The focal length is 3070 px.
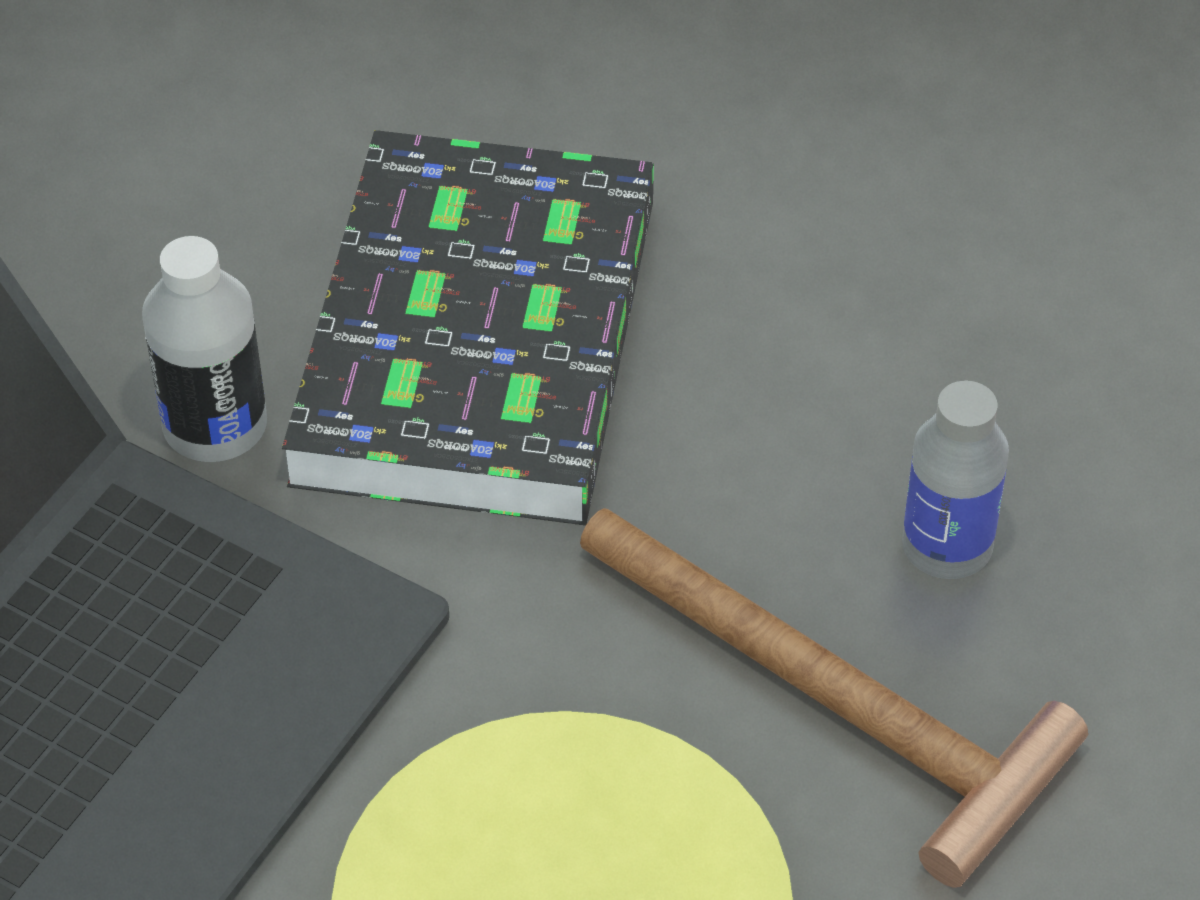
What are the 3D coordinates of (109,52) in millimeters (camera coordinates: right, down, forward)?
(-300, -243, 1876)

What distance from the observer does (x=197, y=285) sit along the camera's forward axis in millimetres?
1585

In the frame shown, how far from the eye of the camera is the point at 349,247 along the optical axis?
1728 mm

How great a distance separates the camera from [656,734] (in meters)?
1.536

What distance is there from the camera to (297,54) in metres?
1.874

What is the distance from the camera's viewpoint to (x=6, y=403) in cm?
161.1

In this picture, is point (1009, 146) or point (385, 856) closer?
point (385, 856)

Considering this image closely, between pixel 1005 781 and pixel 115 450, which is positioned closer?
pixel 1005 781

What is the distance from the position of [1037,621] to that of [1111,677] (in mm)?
50

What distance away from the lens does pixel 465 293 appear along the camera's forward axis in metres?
1.706

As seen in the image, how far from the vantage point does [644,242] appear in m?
1.774

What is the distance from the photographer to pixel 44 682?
5.145 ft

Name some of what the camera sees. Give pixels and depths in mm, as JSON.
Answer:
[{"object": "hammer", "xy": [860, 700], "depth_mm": 1548}, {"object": "bottle", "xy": [956, 484], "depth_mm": 1562}]

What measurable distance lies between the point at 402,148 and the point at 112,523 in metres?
0.296

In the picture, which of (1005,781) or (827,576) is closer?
(1005,781)

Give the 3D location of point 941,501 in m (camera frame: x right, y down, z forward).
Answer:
(0.176, 0.026, 1.576)

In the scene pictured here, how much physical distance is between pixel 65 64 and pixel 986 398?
64.6 cm

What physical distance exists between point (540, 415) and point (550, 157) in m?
0.193
